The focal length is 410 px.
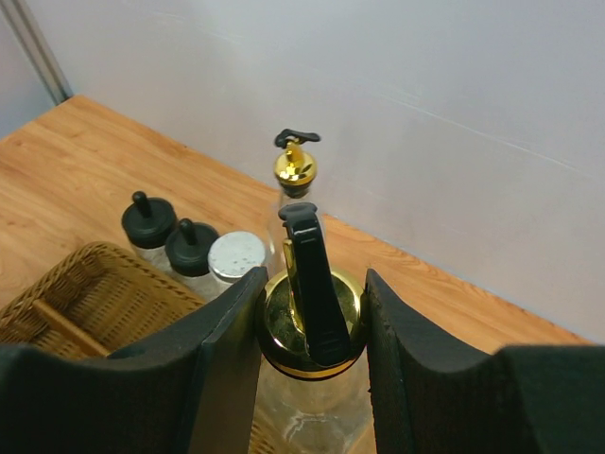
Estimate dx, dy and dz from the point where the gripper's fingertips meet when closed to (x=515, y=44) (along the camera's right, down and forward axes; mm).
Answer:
(176, -173, 180)

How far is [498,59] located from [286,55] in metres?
0.235

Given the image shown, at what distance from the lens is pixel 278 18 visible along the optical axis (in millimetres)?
444

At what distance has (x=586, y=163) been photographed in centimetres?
36.0

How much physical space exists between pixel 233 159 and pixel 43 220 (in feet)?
0.962

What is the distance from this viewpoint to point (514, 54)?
0.335 meters

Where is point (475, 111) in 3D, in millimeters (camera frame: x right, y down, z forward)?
(171, -114, 388)

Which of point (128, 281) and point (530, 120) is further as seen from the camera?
point (128, 281)

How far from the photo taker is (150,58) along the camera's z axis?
0.616 m

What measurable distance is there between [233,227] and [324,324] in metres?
0.533

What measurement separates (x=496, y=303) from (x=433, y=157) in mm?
236

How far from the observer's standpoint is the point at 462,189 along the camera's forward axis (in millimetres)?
461

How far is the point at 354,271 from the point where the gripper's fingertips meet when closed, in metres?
0.433

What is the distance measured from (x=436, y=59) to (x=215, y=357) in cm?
37.8

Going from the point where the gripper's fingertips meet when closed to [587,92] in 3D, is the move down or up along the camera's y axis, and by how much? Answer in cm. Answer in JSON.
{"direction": "up", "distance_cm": 13.2}

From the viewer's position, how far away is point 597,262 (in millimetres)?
424

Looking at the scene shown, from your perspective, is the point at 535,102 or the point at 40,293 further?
the point at 40,293

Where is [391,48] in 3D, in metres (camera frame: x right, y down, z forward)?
(0.089, -0.176, 0.394)

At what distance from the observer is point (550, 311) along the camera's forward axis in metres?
0.514

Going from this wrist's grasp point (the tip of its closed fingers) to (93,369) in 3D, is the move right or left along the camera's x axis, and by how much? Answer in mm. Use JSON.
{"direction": "left", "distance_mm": 26}

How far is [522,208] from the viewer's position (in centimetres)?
43.3

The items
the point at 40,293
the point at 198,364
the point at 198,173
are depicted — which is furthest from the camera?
the point at 198,173

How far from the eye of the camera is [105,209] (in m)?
0.641

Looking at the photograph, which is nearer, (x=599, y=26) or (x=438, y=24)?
(x=599, y=26)

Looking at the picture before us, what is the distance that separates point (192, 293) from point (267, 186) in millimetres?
246

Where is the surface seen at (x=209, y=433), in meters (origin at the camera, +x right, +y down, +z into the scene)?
(-0.018, 0.039, 0.079)

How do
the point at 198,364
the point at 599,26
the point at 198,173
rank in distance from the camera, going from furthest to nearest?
the point at 198,173 → the point at 599,26 → the point at 198,364
